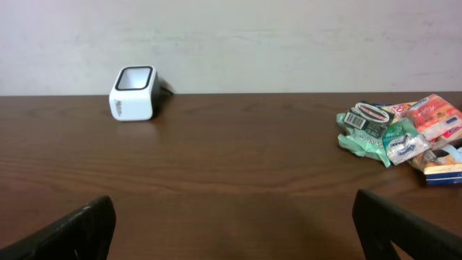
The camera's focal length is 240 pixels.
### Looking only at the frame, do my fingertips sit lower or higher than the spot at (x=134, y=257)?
Higher

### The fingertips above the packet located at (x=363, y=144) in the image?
No

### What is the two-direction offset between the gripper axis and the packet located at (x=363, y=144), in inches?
Right 8.3 inches and down 4.1 inches

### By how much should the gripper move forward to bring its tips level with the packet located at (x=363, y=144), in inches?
Roughly 10.0 inches

